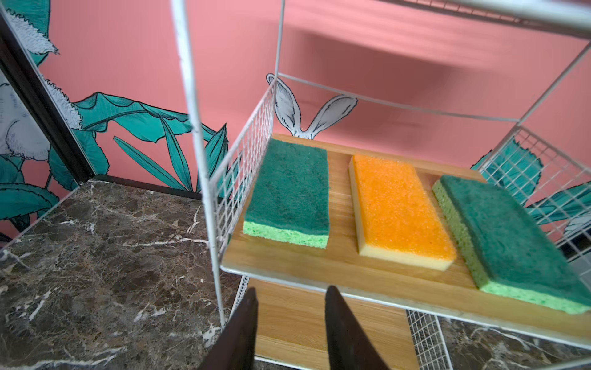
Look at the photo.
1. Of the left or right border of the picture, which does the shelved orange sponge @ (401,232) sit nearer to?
Right
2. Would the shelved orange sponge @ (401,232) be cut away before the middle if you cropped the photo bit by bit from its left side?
No
